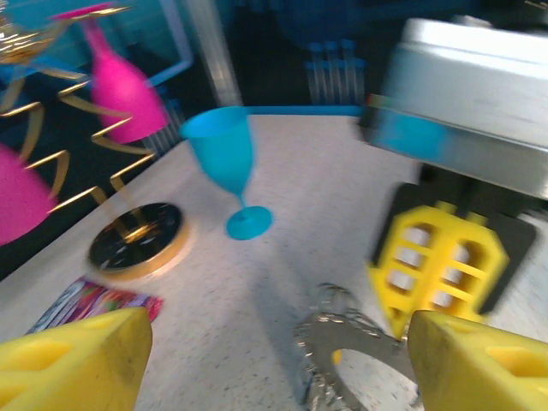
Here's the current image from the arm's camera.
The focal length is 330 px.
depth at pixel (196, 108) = 844 mm.
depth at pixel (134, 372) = 86 mm.
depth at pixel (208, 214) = 543 mm.
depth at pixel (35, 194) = 354 mm.
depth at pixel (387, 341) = 154 mm.
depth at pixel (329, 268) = 399 mm.
